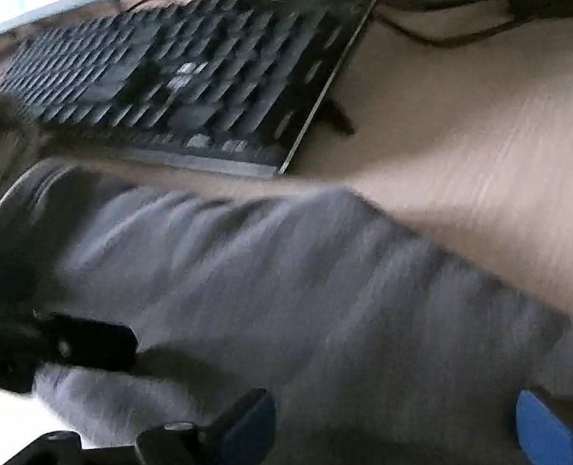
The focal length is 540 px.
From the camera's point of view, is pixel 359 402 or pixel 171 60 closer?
pixel 359 402

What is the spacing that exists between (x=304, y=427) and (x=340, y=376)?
20mm

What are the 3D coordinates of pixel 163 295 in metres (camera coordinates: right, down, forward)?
(-0.049, 0.024, 0.214)

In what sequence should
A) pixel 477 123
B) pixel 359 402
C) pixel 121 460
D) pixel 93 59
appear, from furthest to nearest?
pixel 93 59 > pixel 477 123 > pixel 359 402 > pixel 121 460

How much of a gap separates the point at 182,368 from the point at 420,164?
14.8 centimetres

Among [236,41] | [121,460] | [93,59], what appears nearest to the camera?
[121,460]

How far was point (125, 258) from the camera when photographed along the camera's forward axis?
234 millimetres

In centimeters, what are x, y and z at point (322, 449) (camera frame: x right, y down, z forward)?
(0.9, 6.1, 14.6)

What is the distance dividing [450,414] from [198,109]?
0.22 metres

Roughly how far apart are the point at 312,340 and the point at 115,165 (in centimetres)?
23.0

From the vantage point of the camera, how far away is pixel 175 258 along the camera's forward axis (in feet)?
0.73

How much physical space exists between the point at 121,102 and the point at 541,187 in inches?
10.54

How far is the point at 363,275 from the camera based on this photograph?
0.616 ft

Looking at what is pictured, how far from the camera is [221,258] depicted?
21.4cm

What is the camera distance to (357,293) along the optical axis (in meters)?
0.18

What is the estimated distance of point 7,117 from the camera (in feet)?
1.26

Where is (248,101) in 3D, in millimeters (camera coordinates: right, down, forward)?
(-21, -69, 282)

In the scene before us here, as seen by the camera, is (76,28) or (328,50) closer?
(328,50)

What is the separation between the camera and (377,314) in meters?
0.17

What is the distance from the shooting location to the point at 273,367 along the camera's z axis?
170 millimetres

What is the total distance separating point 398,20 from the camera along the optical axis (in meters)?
0.38

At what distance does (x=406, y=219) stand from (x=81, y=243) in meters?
0.15
